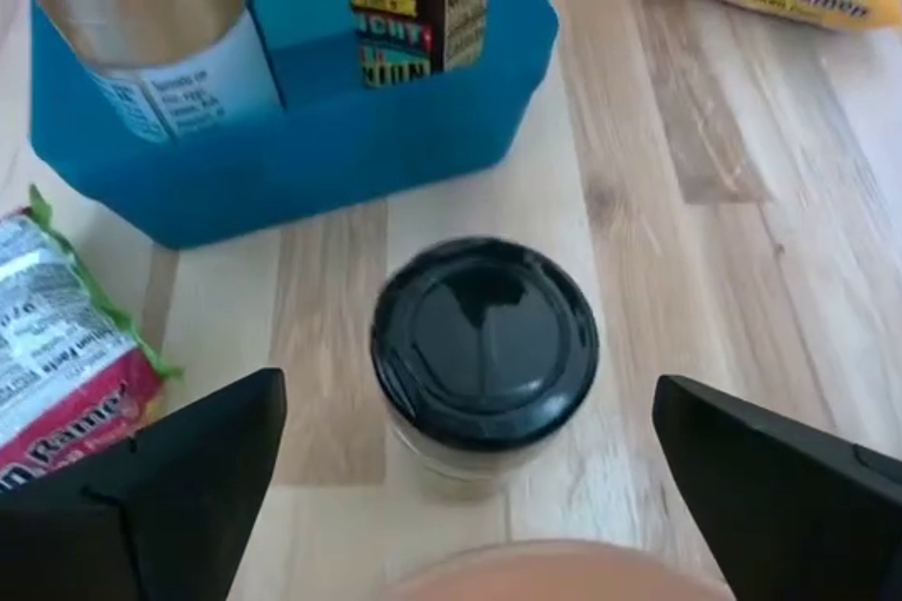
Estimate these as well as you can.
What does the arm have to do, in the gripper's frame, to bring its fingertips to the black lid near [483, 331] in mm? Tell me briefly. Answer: Move 1 millimetre to the right, 14 millimetres up and 1 millimetre back.
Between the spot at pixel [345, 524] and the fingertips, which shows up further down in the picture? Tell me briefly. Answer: The spot at pixel [345, 524] is further down in the picture.
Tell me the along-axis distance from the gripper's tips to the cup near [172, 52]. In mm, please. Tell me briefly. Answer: Estimated 75 millimetres.
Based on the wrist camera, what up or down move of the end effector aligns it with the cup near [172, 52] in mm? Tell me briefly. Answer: I'd say 69 millimetres up.
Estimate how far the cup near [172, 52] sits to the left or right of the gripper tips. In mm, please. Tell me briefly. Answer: 83 millimetres to the left.
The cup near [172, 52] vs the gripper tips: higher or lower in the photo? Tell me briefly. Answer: The cup near [172, 52] is higher in the photo.
